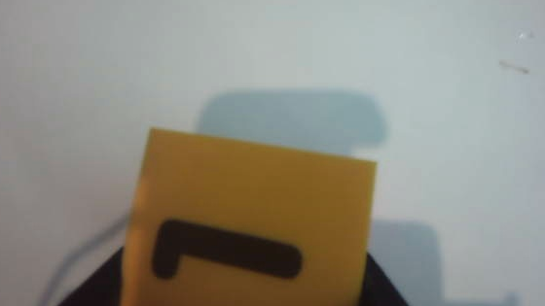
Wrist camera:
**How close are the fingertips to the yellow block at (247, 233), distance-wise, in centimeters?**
0.9

